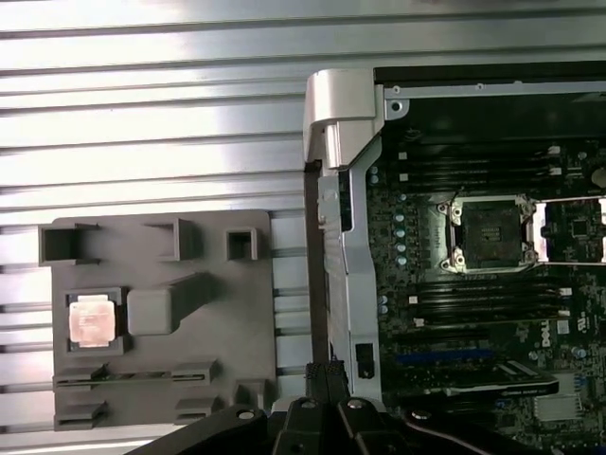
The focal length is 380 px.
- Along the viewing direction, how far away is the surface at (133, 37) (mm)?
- The camera is 384 mm from the surface at (133, 37).
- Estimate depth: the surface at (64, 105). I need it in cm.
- It's 38.1 cm away.
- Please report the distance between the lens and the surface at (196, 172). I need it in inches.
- Estimated at 15.0 in.
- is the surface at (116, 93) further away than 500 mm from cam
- nope
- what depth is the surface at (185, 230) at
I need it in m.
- The depth is 0.350 m.
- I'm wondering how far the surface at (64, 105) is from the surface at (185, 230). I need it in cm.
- Best guess: 18.9 cm.
